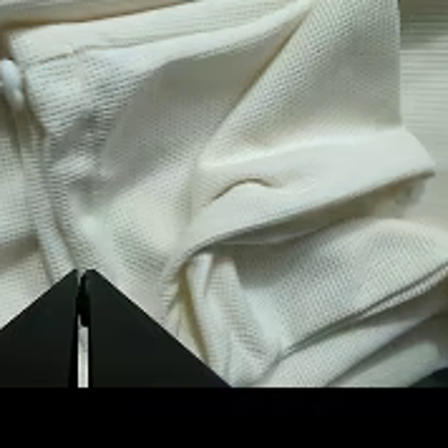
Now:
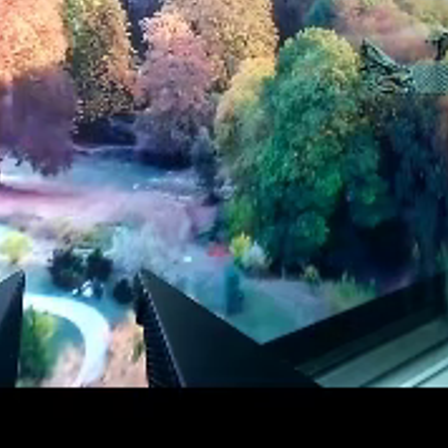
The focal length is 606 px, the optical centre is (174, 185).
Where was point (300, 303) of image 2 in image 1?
out of view
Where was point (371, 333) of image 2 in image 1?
out of view
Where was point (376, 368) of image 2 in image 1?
out of view
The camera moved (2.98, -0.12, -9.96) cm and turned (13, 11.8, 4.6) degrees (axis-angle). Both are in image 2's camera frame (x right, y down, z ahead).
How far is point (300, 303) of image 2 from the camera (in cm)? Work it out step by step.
Same point in image 1: out of view, so can't triangulate
Estimated depth ~ 45.5 cm
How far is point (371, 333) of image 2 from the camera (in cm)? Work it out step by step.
Same point in image 1: out of view, so can't triangulate
Estimated depth ~ 50.0 cm
